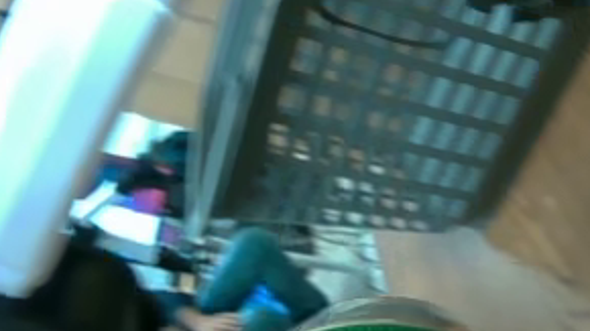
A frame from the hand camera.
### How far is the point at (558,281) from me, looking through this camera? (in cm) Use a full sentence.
Looking through the camera, the point at (558,281) is about 51.3 centimeters away.

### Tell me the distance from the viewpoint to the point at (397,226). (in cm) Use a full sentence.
From where the picture was taken, the point at (397,226) is about 63.2 centimeters away.

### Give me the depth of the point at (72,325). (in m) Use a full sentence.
From where the picture was taken, the point at (72,325) is about 0.348 meters away.

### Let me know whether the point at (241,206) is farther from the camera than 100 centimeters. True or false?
False.

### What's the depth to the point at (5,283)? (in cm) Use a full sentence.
Relative to the camera, the point at (5,283) sits at a depth of 34.2 centimeters.

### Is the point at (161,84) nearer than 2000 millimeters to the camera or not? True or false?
True.

